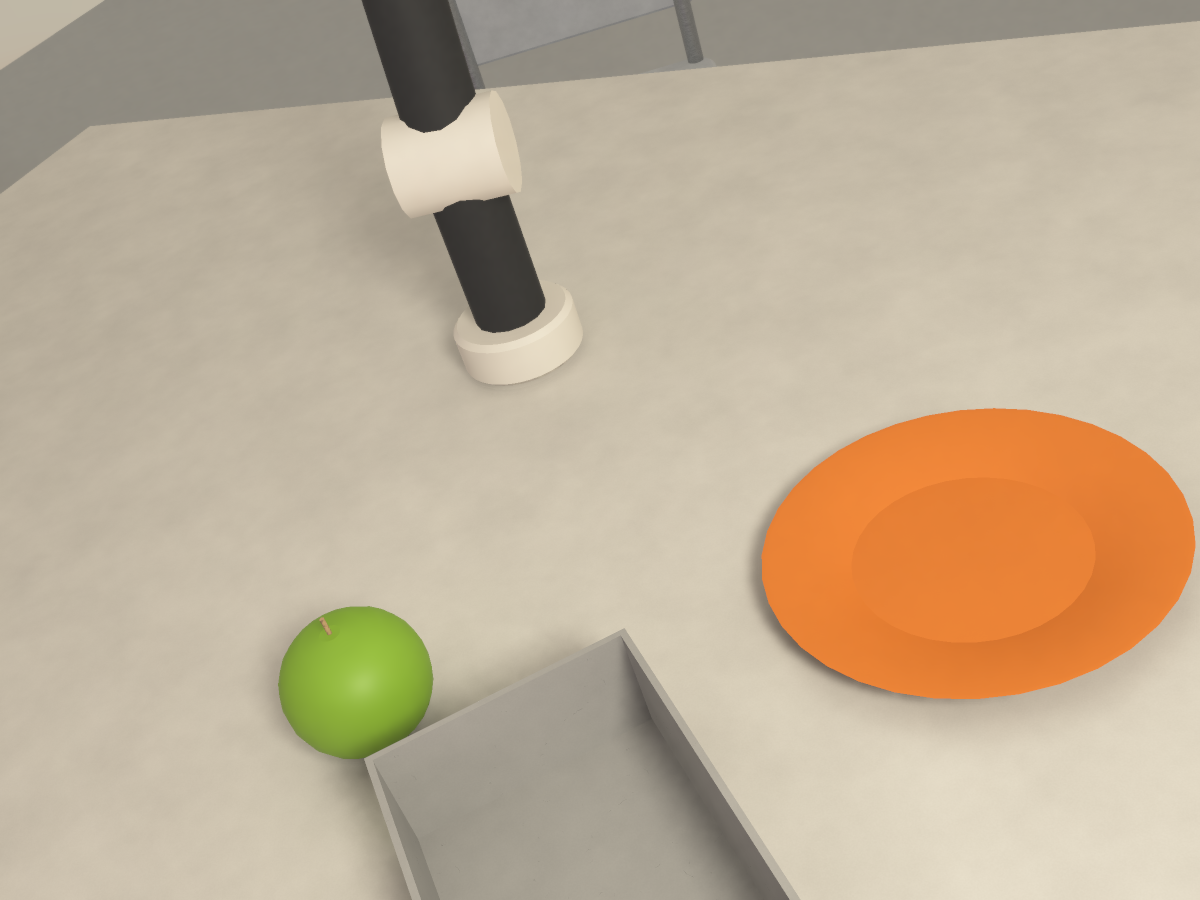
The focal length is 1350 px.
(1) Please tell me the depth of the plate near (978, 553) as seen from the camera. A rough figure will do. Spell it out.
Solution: six hundred eighty-nine millimetres
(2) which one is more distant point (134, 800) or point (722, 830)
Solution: point (134, 800)
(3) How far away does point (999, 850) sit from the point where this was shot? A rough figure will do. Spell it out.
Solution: five hundred sixty millimetres
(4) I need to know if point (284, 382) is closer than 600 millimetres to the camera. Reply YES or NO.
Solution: NO
